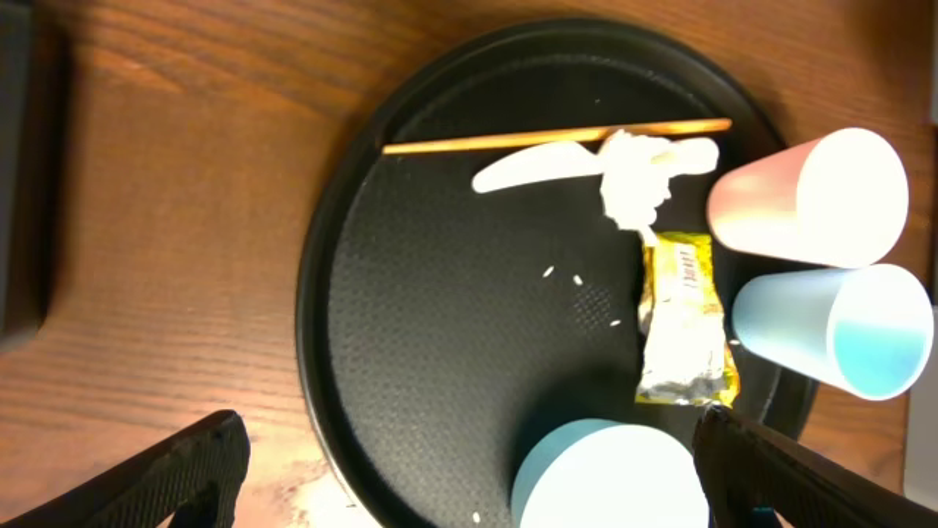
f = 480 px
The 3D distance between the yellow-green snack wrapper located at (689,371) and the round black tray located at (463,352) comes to 0.14 meters.
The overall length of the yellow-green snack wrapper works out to 0.11 meters.
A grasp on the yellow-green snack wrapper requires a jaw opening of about 0.05 meters.
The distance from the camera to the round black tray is 0.29 meters.
